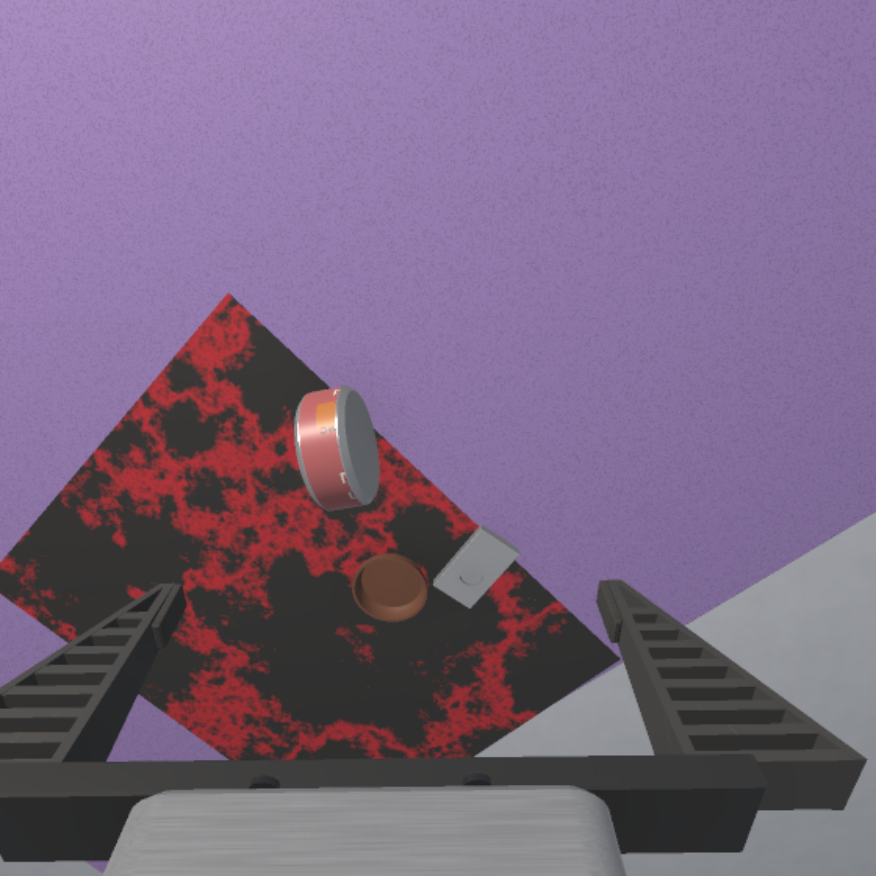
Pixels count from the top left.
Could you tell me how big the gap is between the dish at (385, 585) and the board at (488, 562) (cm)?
0.5
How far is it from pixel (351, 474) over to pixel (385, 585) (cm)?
16.2
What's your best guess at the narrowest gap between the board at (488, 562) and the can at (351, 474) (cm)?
9.4
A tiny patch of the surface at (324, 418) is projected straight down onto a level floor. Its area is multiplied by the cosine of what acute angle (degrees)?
49
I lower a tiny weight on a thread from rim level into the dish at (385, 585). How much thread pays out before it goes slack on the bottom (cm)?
1.2
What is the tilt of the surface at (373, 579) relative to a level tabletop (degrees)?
0
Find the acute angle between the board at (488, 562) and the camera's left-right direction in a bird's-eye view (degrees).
55
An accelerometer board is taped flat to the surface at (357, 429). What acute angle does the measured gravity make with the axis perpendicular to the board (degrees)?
90
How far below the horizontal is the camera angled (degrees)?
68
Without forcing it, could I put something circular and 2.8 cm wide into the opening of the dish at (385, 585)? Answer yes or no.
Yes.
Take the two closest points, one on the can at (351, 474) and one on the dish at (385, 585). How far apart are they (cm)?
7.1
